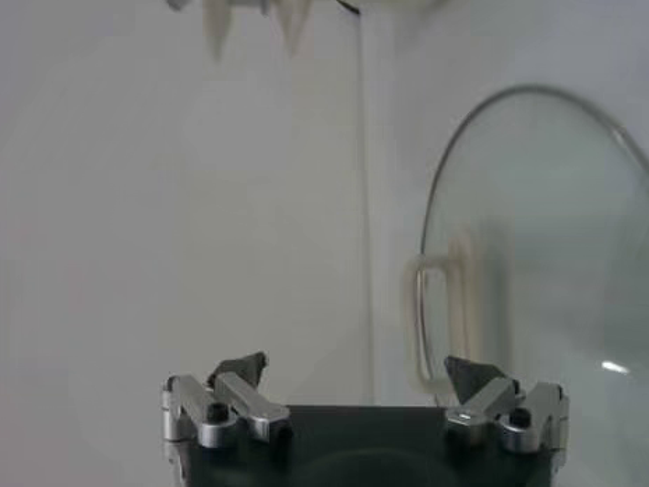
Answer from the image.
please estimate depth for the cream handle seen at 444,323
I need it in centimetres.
41.1 centimetres or so.
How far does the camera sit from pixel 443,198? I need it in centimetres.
I'd say 39.8 centimetres.
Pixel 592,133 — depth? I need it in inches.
Maybe 8.8 inches.
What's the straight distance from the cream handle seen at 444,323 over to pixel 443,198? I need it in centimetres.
Close to 11.2 centimetres.
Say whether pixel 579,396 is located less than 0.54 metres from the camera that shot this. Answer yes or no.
Yes
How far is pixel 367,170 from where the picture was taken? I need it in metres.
Close to 0.638 metres.
